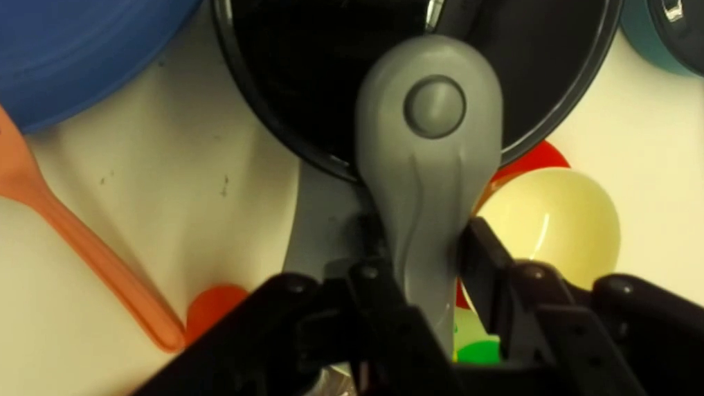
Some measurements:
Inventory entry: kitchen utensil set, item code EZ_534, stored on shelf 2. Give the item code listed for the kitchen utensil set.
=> The item code for the kitchen utensil set is EZ_534.
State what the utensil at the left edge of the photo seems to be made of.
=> It seems to be made of plastic.
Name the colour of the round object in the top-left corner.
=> Blue
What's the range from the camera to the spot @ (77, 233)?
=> 8.3 in
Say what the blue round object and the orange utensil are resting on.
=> A white surface
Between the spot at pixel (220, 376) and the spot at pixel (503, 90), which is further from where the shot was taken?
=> the spot at pixel (503, 90)
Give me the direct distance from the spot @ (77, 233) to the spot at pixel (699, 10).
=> 11.7 in
